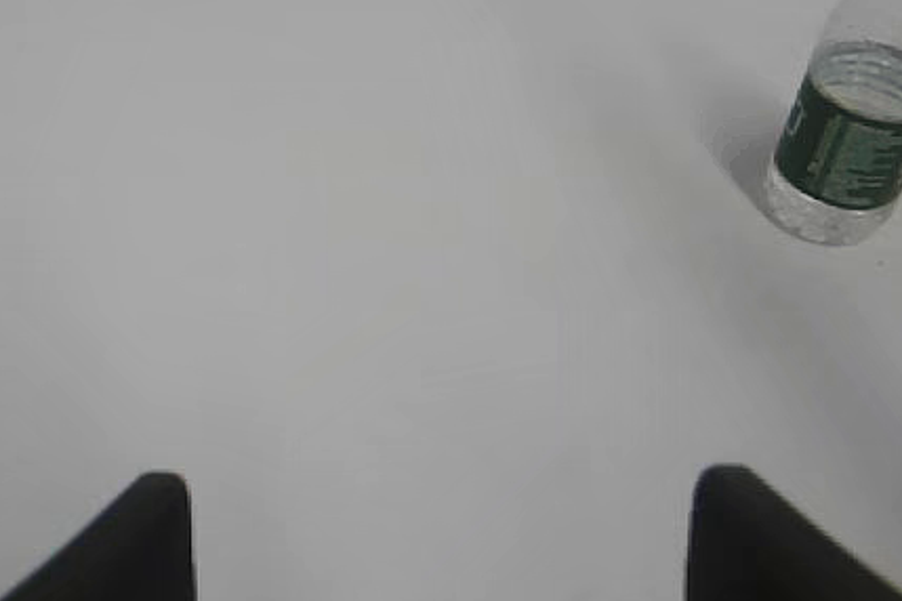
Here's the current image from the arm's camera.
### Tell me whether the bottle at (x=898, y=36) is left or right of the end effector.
right

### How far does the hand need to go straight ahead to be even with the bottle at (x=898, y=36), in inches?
approximately 12.9 in

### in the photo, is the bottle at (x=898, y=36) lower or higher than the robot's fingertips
higher

